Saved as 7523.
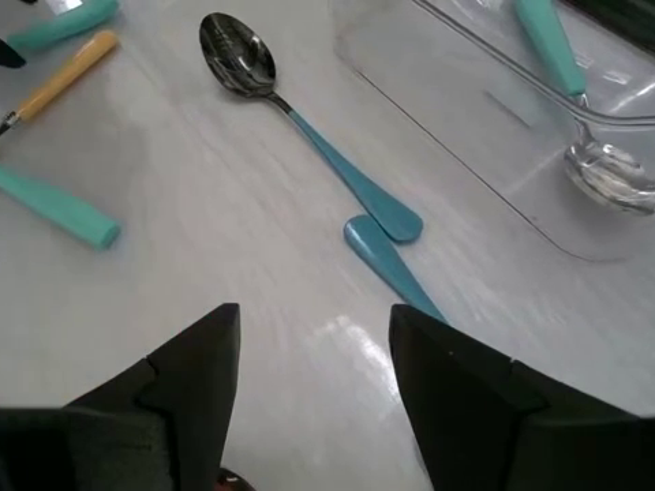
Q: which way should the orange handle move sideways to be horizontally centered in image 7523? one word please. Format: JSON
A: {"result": "right"}
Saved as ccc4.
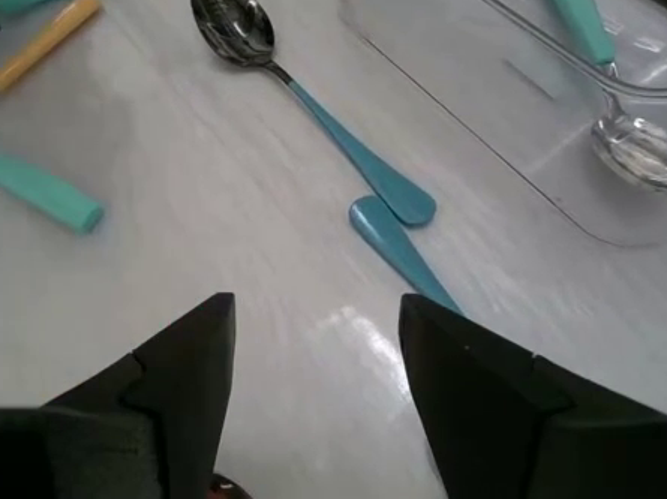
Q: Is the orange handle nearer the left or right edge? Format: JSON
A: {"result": "left"}
